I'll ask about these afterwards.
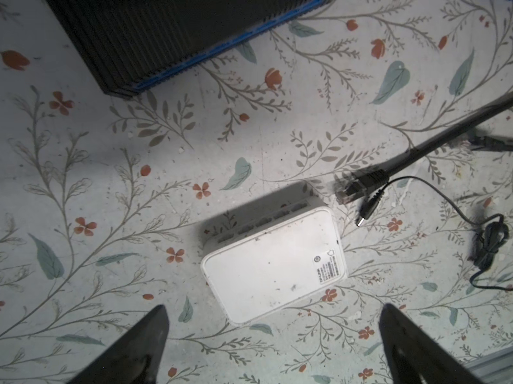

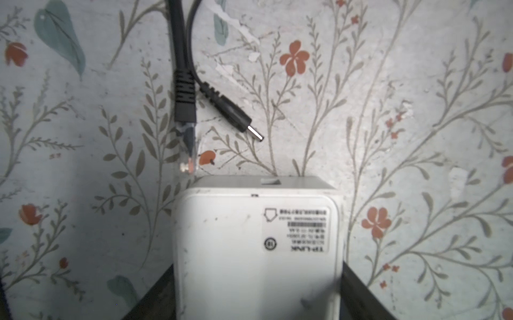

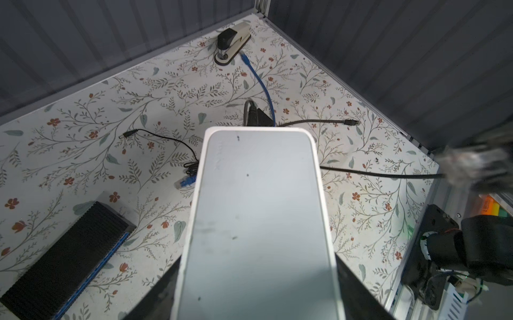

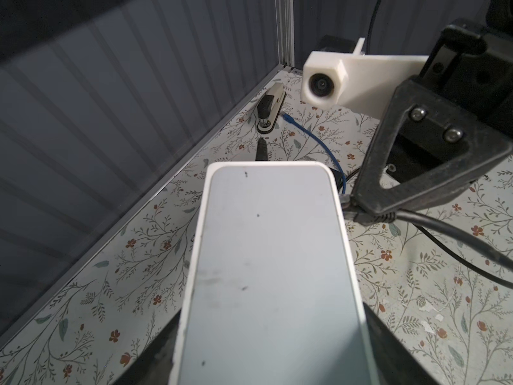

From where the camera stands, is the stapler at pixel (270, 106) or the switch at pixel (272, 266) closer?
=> The switch
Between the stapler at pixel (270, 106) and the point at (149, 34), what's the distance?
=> 26.2 centimeters
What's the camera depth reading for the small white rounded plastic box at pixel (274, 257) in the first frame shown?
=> 16.3 centimeters
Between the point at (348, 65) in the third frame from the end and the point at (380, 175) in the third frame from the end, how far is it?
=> 5.4 centimeters
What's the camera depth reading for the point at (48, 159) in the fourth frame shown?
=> 36.4 centimeters
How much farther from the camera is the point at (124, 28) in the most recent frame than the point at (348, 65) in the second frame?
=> 28.1 centimeters
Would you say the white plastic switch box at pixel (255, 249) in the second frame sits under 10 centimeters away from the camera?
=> Yes
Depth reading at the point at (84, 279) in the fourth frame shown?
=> 42.0 centimeters
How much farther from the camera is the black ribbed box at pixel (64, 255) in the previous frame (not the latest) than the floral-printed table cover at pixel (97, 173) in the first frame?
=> 9.9 centimeters
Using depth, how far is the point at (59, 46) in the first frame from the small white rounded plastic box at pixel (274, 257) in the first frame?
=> 17.6 centimeters
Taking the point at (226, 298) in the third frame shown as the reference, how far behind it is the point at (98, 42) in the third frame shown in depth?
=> 31.5 centimeters
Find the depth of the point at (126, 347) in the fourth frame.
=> 34.9 centimeters
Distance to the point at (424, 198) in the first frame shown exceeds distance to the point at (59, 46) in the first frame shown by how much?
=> 5.7 centimeters
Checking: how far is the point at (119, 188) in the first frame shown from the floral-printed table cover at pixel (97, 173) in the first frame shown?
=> 1.5 centimeters
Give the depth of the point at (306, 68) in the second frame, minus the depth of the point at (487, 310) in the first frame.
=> -15.8 centimeters
